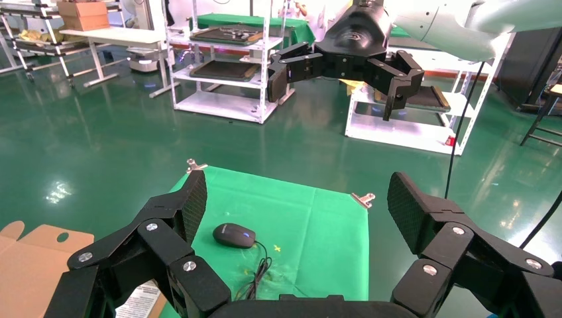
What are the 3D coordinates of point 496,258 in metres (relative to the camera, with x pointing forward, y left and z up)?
(0.097, -0.073, -0.033)

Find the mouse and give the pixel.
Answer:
[234,234]

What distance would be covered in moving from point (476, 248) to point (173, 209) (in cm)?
11.7

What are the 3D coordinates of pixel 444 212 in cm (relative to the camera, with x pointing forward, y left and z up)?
(11.9, -6.9, -2.2)

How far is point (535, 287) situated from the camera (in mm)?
82

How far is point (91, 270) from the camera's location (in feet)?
0.283

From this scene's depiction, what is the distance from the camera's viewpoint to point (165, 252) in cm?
9.3

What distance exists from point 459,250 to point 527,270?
18 millimetres

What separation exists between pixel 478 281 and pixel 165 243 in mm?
109

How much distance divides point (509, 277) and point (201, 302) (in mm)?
96

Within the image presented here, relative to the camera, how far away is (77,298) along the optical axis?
0.253 feet

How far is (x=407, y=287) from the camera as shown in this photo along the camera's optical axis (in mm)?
79

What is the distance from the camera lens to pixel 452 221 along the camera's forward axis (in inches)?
4.35

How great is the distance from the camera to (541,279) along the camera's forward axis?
0.278 feet

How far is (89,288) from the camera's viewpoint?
8.0 centimetres
